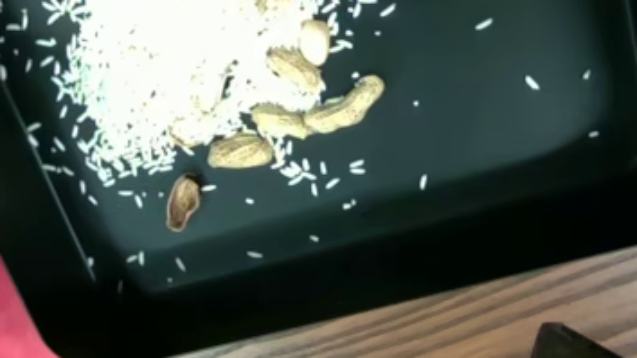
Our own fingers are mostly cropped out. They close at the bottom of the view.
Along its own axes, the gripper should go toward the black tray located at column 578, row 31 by 12.4 cm right and 1.6 cm up.
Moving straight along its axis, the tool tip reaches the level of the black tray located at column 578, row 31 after 14.5 cm.
